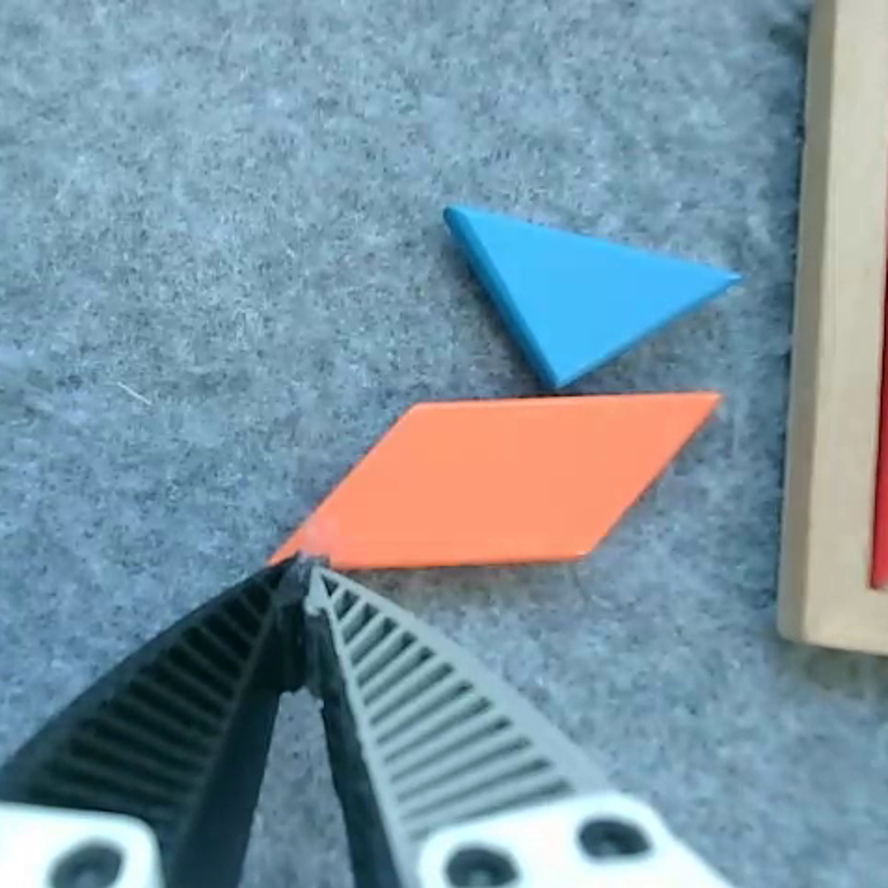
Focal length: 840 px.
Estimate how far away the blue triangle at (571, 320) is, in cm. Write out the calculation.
True size ≈ 2.4 cm
Endpoints: (554, 390), (593, 236)
Size in pixels = √((593 - 554)² + (390 - 236)²) = 159 px
Depth = focal length × true size / size in pixels = 840 × 2.4 / 159 = 12.7 cm
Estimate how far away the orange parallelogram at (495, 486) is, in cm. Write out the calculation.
True size ≈ 2.5 cm
Endpoints: (492, 398), (498, 564)
Size in pixels = √((498 - 492)² + (564 - 398)²) = 166 px
Depth = focal length × true size / size in pixels = 840 × 2.5 / 166 = 12.7 cm
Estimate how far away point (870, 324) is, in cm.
13.0
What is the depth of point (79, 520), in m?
0.136
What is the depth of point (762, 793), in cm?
13.2
